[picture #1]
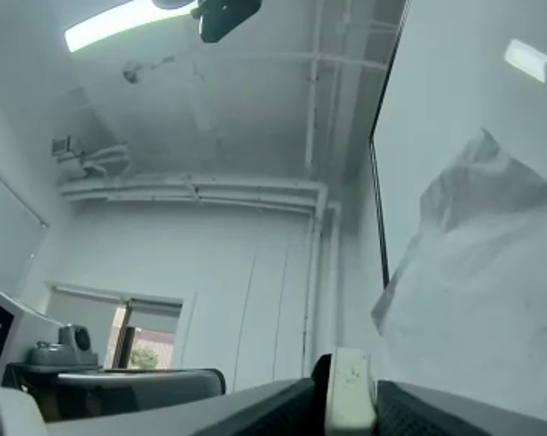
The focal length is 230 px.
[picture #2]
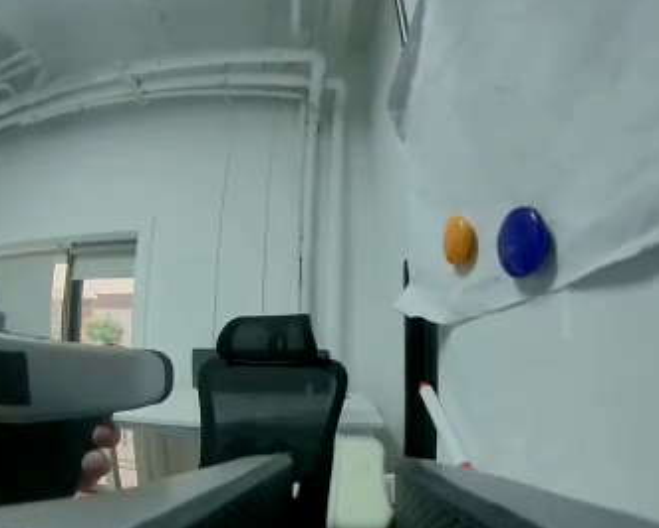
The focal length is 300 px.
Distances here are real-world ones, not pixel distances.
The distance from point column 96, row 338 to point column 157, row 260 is 83.2cm.
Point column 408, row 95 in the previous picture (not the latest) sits 28.2cm from the camera.
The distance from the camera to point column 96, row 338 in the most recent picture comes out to 189.8cm.
